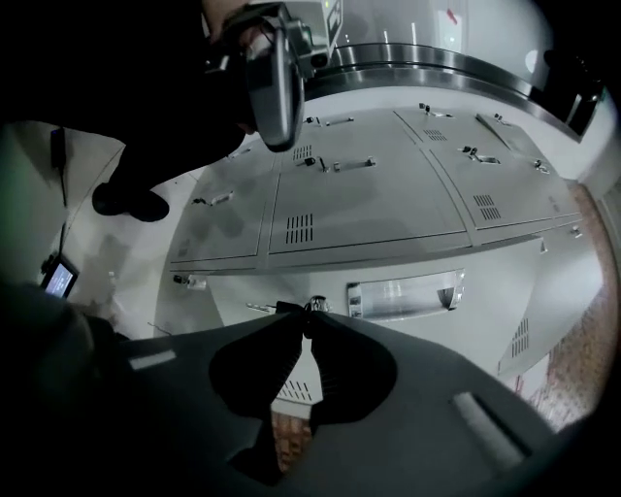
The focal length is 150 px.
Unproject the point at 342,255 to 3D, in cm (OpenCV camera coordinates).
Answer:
(5.8, 1.8, 26.8)

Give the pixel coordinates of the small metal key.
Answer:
(316, 304)

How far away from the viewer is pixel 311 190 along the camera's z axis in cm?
34.8

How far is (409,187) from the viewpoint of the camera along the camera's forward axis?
28.0 cm

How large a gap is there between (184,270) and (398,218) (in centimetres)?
60.0

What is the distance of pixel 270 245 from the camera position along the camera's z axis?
0.320 m

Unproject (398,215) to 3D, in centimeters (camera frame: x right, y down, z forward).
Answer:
(17.5, -6.3, 26.6)

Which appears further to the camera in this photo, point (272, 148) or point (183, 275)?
point (183, 275)

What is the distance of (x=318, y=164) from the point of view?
38.1 centimetres

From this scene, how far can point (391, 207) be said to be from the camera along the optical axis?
27.6 centimetres

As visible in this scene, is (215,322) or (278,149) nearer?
(278,149)

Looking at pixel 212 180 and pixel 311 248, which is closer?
pixel 311 248

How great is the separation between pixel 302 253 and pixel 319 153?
31.8 centimetres

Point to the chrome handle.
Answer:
(402, 293)

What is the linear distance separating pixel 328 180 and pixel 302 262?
0.712ft

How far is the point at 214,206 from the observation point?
0.449 m

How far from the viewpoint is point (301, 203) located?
34.1cm

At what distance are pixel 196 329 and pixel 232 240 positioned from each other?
258 mm

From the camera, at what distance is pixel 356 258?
0.846ft
